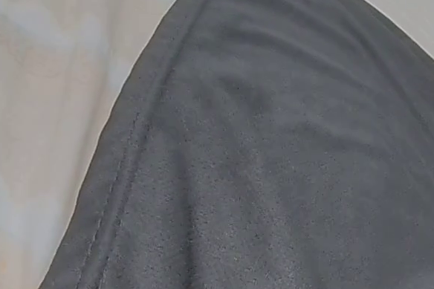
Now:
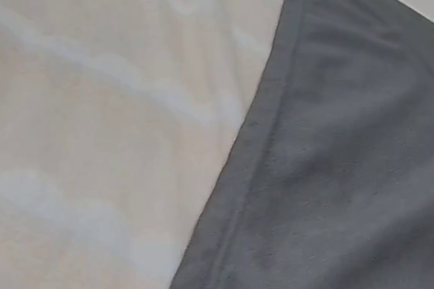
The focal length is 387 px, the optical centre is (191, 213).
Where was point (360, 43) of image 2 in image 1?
[280, 5]
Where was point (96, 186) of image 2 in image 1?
out of view
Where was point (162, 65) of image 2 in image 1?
out of view
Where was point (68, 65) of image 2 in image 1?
out of view
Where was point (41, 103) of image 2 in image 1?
out of view
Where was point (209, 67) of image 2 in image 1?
out of view
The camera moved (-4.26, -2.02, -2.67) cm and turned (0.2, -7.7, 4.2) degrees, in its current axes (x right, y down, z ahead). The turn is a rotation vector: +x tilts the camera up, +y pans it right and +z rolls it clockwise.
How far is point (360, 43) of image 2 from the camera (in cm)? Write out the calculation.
In image 1: (280, 5)
Lens distortion: too large to triangulate
Depth ≈ 25.6 cm
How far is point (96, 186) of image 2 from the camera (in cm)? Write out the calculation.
In image 1: out of view, so can't triangulate
Depth ≈ 14.5 cm
